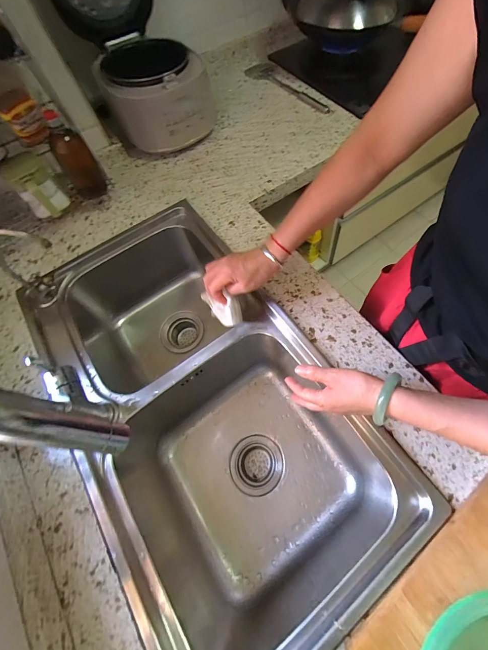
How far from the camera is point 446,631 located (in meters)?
0.320

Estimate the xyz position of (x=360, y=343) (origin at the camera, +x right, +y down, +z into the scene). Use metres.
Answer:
(0.209, 0.027, 0.523)

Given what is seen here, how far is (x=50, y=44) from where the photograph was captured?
57.8cm

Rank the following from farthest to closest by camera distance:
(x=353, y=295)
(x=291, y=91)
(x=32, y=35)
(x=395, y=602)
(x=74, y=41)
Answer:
1. (x=353, y=295)
2. (x=291, y=91)
3. (x=74, y=41)
4. (x=32, y=35)
5. (x=395, y=602)

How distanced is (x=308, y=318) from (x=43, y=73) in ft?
2.220

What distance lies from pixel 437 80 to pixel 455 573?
54.2 centimetres

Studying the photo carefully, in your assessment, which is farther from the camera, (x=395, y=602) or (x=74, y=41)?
(x=74, y=41)

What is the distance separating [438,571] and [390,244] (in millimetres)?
1434

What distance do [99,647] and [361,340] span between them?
1.739 ft

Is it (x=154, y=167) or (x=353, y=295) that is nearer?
(x=154, y=167)

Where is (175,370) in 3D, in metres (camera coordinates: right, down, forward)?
(-0.116, 0.072, 0.567)

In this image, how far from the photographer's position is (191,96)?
2.133 ft

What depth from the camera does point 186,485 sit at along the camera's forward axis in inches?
26.90

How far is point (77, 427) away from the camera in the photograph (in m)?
0.243

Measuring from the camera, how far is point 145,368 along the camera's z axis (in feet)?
2.517

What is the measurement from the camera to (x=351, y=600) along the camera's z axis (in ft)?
1.353

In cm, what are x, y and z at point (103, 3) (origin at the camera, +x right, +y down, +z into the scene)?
(-31.8, -74.1, 63.8)

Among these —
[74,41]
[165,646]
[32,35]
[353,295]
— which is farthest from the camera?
[353,295]

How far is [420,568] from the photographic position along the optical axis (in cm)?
39.6

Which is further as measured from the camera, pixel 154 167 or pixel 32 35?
pixel 154 167

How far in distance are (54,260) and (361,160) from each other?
2.090 ft

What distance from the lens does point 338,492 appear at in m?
0.623

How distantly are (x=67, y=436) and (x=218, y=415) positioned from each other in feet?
1.624
